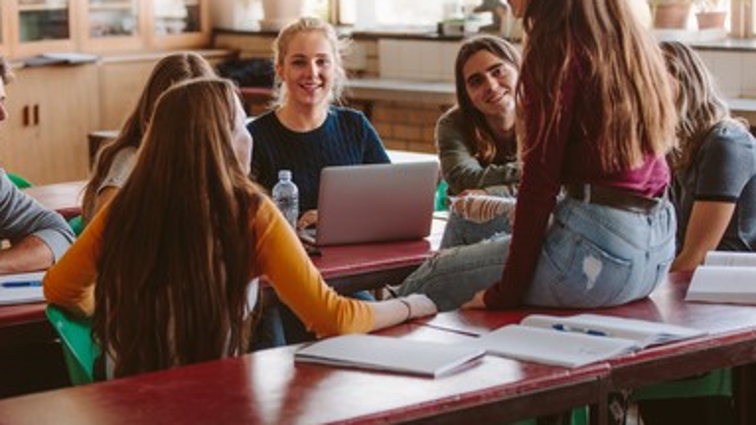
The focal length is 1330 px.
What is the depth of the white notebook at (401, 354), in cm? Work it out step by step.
Endpoints: (306, 346), (473, 364)
Real size: about 28.8 cm
Size in the image = sqrt((473 - 306)^2 + (364 - 346)^2) = 168 px
Distance from the camera = focal length * real size / size in the image = 1330 * 28.8 / 168 = 228.0 cm
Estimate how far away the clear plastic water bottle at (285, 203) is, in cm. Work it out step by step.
Endpoints: (289, 170), (291, 226)
Real size: about 15.9 cm
Size in the image = sqrt((291 - 289)^2 + (226 - 170)^2) = 56 px
Distance from the camera = focal length * real size / size in the image = 1330 * 15.9 / 56 = 377.6 cm
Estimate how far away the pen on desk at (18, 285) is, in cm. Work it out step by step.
Endpoints: (0, 285), (42, 283)
Real size: about 9.5 cm
Size in the image = sqrt((42 - 0)^2 + (285 - 283)^2) = 42 px
Distance from the camera = focal length * real size / size in the image = 1330 * 9.5 / 42 = 300.8 cm
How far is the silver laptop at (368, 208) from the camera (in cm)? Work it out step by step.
Endpoints: (317, 208), (434, 199)
Real size: about 31.1 cm
Size in the image = sqrt((434 - 317)^2 + (208 - 199)^2) = 117 px
Distance from the camera = focal length * real size / size in the image = 1330 * 31.1 / 117 = 353.5 cm
